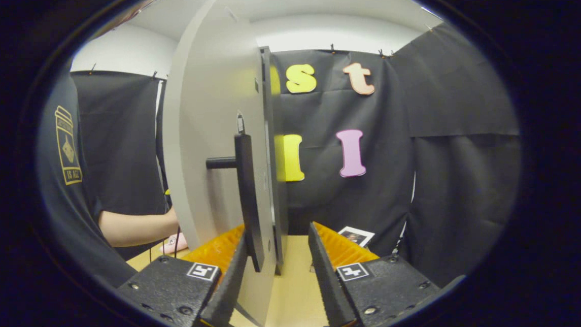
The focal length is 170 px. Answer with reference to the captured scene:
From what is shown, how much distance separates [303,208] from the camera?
0.898 meters

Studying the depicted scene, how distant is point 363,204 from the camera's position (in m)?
0.875

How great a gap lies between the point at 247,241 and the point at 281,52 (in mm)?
1163

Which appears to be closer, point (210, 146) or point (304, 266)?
point (210, 146)

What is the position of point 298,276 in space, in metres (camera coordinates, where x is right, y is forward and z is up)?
(0.040, 0.455, -0.462)

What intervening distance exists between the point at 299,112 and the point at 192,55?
0.823 m

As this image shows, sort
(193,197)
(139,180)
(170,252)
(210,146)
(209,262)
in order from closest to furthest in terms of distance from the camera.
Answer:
(209,262) → (193,197) → (210,146) → (170,252) → (139,180)

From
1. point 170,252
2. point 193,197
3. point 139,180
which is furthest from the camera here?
point 139,180

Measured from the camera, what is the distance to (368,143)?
0.846 metres

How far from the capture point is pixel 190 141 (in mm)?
106

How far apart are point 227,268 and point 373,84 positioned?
1.123 meters

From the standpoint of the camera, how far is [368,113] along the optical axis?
2.729ft

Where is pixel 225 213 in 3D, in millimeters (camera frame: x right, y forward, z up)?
(-69, 156, -61)

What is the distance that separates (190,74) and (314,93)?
87.9 centimetres

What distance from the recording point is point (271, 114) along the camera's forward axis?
40.5cm

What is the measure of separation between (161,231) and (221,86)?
1.239 ft

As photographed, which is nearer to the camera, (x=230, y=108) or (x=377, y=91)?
(x=230, y=108)

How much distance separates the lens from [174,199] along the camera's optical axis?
0.319 ft

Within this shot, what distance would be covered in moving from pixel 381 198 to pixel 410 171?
27.9 centimetres

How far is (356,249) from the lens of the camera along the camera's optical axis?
0.091 meters

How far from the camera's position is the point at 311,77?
2.772 feet

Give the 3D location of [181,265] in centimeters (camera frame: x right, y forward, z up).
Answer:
(-5.9, 5.8, -6.5)
